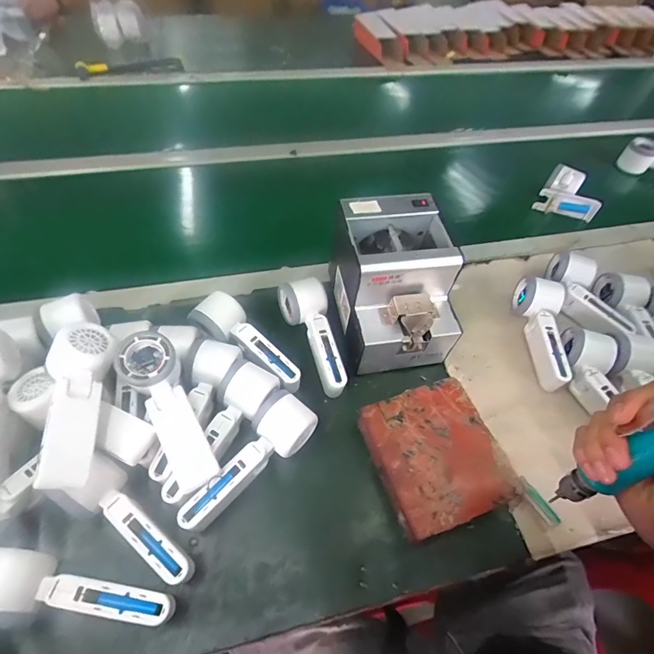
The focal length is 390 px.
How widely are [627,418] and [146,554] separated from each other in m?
0.404

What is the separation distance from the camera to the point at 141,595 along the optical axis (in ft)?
1.092

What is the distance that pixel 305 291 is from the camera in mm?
515

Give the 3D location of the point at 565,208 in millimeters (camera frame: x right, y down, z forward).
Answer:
(434, -215, 715)

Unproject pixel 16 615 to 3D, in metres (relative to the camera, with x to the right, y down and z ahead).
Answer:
(-0.249, 0.232, 0.315)

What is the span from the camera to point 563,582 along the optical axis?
512 millimetres

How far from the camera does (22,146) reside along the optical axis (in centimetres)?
93.3

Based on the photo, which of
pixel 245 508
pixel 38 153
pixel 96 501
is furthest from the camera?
pixel 38 153

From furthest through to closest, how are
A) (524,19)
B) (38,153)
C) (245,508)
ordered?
(524,19), (38,153), (245,508)

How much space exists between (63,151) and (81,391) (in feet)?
2.969

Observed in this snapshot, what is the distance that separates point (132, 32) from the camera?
39.35 inches

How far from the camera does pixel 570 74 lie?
4.037 feet

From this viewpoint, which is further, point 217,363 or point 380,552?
point 217,363

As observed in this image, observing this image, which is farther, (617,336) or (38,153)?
(38,153)

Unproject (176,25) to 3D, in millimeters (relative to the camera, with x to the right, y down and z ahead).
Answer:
(-445, -896, 1164)

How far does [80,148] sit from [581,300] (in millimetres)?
1169

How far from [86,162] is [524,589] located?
40.13 inches

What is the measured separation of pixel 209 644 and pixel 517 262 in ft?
2.086

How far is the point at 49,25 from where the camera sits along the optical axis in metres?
1.071

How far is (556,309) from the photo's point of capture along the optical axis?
1.798 feet

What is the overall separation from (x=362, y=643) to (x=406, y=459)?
0.796 ft

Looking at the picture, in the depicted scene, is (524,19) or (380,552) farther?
(524,19)

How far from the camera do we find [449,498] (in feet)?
1.300
